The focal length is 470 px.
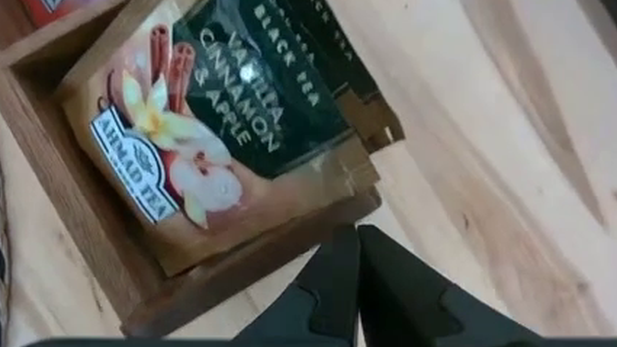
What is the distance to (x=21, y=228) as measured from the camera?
16.9 centimetres

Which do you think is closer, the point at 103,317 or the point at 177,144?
the point at 177,144

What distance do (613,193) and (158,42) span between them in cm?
17.1

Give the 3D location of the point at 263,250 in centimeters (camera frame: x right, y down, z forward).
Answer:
(-1.1, 1.9, 11.9)

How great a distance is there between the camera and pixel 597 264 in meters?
0.179

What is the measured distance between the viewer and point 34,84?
0.416 ft

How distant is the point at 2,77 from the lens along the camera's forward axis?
0.404 feet

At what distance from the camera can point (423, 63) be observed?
0.176 m

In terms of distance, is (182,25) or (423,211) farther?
(423,211)

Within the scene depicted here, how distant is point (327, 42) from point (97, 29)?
65 mm

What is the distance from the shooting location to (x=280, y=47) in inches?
4.05

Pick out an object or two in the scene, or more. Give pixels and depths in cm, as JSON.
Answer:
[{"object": "brown-and-dark vanilla sachet", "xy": [215, 112], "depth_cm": 11.0}]

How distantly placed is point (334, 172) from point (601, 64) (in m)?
0.133

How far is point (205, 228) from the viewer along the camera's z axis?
0.400ft

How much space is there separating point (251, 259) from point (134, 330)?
0.035 metres

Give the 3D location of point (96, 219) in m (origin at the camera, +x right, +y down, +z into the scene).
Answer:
(-0.055, 0.012, 0.123)

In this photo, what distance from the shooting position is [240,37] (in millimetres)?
104

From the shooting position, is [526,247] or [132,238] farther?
[526,247]
